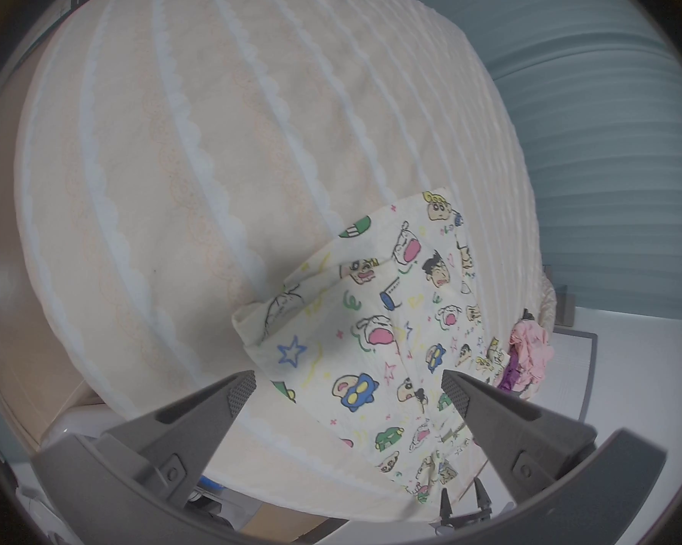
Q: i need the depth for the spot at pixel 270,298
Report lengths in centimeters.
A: 14.4
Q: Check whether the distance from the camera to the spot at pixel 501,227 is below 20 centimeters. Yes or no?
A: No
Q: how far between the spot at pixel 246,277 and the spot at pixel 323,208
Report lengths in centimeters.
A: 8.5
